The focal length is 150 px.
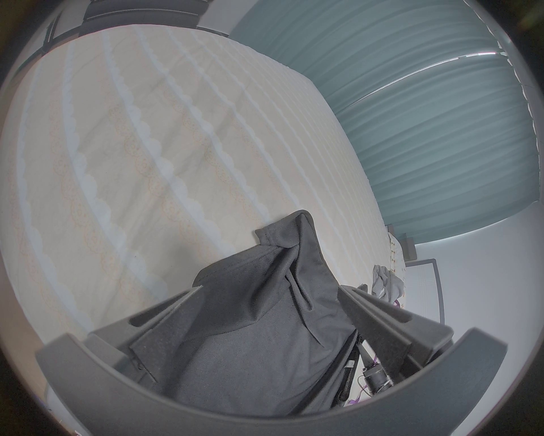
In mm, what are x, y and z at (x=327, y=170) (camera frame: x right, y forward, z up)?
(165, 407, 140)

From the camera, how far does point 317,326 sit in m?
0.219

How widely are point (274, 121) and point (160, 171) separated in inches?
10.15

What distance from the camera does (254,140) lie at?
0.226m

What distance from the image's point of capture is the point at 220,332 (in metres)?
0.120

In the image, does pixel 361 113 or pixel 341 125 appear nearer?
pixel 361 113

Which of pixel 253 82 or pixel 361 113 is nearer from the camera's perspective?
pixel 253 82

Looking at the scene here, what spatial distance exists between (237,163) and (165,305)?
7.05 inches

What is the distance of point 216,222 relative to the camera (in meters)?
0.155

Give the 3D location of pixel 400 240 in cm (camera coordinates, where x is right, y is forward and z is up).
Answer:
(155.1, 140.5, -26.7)

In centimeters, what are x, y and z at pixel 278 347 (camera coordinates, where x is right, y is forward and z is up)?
(0.9, 15.9, -17.6)

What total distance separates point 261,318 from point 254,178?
185mm

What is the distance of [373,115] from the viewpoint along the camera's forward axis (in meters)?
0.946

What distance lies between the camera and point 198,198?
0.147 m

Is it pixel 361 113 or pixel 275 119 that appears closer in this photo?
pixel 275 119

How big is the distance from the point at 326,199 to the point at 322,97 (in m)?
0.963

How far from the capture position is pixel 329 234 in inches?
12.50

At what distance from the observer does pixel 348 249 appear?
1.245 feet

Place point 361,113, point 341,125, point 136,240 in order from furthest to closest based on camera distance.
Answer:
point 341,125 > point 361,113 > point 136,240

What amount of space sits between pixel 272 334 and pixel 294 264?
0.331 ft

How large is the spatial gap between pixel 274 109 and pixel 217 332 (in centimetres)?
41.9

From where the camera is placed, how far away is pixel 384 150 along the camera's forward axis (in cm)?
106.1

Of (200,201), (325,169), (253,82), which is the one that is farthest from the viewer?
(325,169)
